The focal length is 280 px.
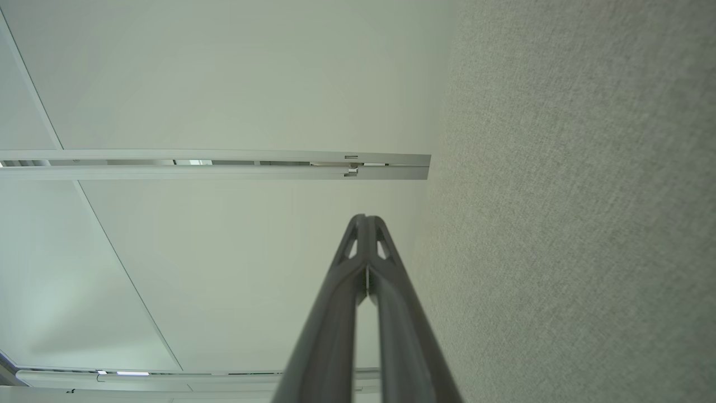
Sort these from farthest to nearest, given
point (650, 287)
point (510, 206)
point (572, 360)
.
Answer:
point (510, 206) > point (572, 360) > point (650, 287)

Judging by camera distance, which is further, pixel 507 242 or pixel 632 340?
pixel 507 242

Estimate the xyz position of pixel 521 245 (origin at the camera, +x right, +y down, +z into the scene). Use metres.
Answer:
(0.122, 0.036, 0.203)

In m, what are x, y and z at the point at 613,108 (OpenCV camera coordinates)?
(0.127, -0.044, 0.132)

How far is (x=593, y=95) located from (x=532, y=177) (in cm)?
6.3

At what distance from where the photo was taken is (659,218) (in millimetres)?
112

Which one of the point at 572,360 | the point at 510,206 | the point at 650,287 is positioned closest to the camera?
the point at 650,287

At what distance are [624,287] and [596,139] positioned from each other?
7.6cm

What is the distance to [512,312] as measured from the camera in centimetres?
21.2

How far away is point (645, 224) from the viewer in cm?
11.8

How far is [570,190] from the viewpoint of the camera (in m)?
0.159

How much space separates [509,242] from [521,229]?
0.059ft

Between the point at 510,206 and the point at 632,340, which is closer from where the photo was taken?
the point at 632,340

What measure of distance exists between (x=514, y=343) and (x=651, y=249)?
132mm

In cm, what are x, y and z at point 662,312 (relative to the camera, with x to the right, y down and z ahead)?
(13.1, 4.9, 11.1)

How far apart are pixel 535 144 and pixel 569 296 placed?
0.100 metres

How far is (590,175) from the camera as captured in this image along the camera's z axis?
14.6 cm

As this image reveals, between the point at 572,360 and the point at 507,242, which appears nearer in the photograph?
the point at 572,360

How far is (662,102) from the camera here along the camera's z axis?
0.110 m

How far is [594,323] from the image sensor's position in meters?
0.144

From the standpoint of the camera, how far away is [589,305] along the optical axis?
0.146 m

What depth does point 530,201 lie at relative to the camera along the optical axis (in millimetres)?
194

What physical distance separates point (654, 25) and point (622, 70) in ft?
0.068
